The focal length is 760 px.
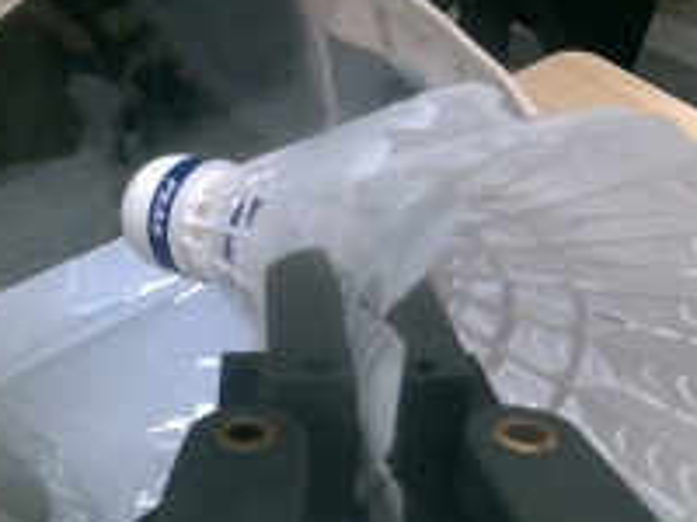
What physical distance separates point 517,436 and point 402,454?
1.2cm

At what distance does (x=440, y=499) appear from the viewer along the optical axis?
0.078 meters

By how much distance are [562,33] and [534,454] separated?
1497 mm

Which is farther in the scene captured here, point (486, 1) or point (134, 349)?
point (486, 1)

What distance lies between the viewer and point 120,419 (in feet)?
1.193

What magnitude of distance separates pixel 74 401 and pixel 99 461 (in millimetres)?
39

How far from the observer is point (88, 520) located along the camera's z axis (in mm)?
325

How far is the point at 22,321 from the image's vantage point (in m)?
0.403

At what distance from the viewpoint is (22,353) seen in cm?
39.5

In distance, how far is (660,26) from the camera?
1.796 meters

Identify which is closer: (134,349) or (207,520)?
(207,520)

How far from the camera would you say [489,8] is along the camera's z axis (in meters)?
1.513

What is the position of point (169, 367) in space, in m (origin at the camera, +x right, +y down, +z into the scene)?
(-0.093, 0.055, 0.383)

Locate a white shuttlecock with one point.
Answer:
(507, 220)

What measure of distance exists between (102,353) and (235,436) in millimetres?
345

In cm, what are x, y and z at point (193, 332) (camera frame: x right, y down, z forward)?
(-8.3, 3.8, 39.8)

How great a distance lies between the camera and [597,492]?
0.207 ft
